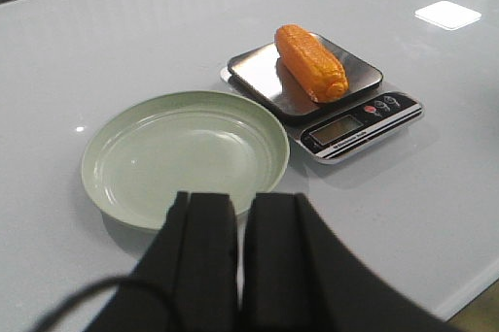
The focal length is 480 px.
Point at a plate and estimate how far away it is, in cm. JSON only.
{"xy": [187, 141], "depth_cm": 50.1}
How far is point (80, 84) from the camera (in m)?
0.612
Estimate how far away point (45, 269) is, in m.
0.392
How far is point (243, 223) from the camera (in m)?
0.413
